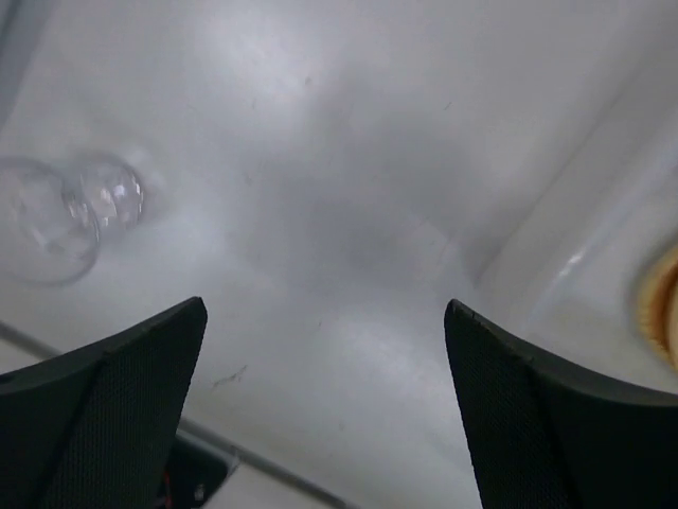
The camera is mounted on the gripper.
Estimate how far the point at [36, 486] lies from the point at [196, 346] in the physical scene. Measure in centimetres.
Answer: 6.8 centimeters
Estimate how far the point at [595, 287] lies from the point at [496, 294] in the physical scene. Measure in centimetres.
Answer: 8.9 centimeters
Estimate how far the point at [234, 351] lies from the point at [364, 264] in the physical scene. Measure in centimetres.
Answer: 14.9 centimeters
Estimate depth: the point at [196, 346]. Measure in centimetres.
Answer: 13.7 centimeters
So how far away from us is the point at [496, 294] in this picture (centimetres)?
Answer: 37.1 centimeters
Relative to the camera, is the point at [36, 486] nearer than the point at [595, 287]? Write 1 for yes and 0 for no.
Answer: 1
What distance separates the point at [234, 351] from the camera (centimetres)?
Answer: 39.1 centimeters
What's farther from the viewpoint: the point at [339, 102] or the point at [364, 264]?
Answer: The point at [364, 264]
